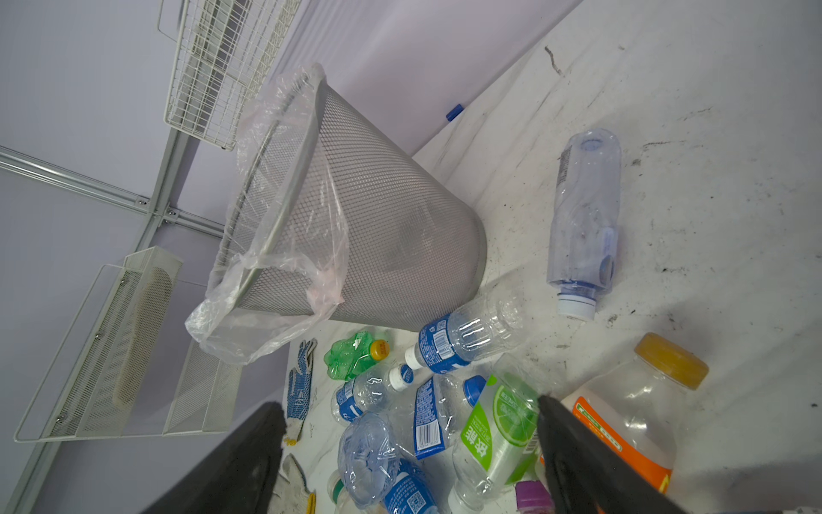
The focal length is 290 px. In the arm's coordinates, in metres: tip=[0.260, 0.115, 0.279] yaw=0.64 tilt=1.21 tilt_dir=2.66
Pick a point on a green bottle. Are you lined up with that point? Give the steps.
Green bottle: at (358, 352)
Where the gripper would land if lowered vertically: (621, 420)
Gap right in the image: about -0.378 m
Gap up in the image: about 0.109 m
Image right, in the arm's axes = (cos(yaw), sin(yaw)) = (cos(0.64), sin(0.64)) = (0.802, 0.597)
Image up, in the arm's axes = (-sin(yaw), cos(yaw)) = (-0.597, 0.802)
Move = gap right * image right + gap up * image up = -0.378 * (0.802, 0.597) + 0.109 * (-0.597, 0.802) = (-0.368, -0.138) m
Goal = tip + move = (0.260, 0.115) + (-0.368, -0.138) = (-0.108, -0.023) m
Distance to move = sqrt((-0.368)^2 + (-0.138)^2) = 0.393 m
Lined up (within 0.02 m)? 0.393 >= 0.02, so no
